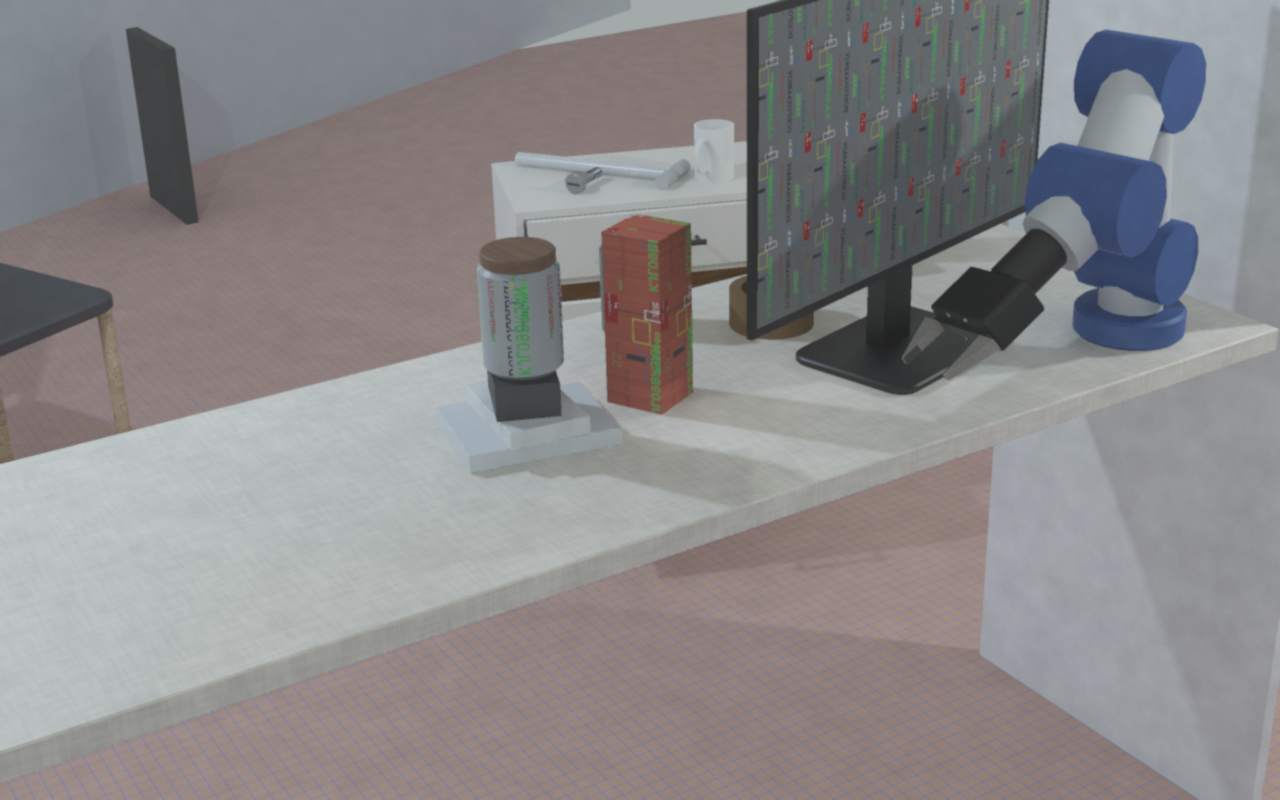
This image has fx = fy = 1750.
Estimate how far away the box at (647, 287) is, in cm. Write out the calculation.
True size ≈ 21.8 cm
Endpoints: (645, 215), (652, 412)
Size in pixels = √((652 − 645)² + (412 − 215)²) = 197 px
Distance from the camera = focal length × true size ÷ size in pixels = 1750 × 21.8 ÷ 197 = 193.7 cm
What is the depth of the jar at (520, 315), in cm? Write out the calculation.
True size ≈ 14.9 cm
Endpoints: (517, 237), (523, 379)
Size in pixels = √((523 − 517)² + (379 − 237)²) = 142 px
Distance from the camera = focal length × true size ÷ size in pixels = 1750 × 14.9 ÷ 142 = 183.6 cm
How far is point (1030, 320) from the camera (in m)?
1.787
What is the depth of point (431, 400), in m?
1.993
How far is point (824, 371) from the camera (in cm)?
203.4
